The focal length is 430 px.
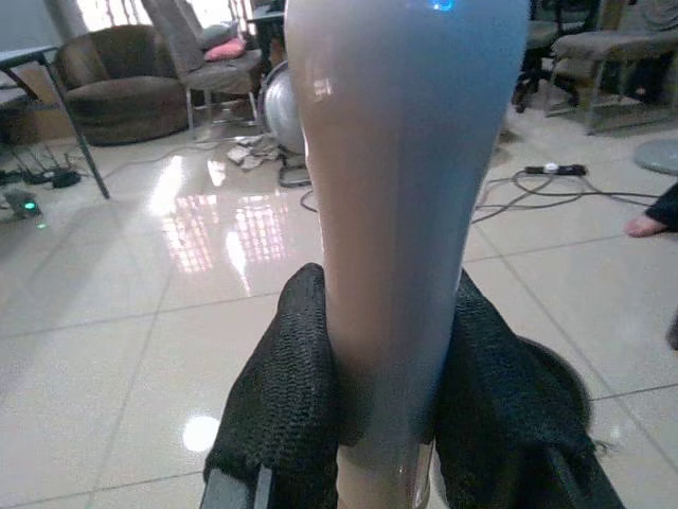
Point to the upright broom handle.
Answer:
(402,212)

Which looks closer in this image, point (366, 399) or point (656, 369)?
point (366, 399)

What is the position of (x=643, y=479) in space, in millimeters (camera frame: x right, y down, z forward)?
(500, 378, 724)

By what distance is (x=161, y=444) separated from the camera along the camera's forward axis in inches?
33.68

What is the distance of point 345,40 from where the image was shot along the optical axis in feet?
0.224

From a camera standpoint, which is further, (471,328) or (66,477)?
(66,477)

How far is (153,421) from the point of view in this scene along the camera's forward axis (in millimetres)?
903

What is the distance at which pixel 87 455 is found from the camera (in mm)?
857

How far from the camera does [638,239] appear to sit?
1.270 m

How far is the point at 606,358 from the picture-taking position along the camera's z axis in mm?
925

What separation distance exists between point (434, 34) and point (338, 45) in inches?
0.60

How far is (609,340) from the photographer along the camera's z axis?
96.3cm

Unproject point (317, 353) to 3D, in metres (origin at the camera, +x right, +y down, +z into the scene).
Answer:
(-0.004, 0.015, 0.065)

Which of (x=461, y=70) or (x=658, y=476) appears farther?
(x=658, y=476)

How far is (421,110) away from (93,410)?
1105 mm

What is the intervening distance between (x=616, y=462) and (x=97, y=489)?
0.935 metres

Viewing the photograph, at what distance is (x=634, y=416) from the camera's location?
2.676ft

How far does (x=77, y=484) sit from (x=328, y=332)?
992 mm
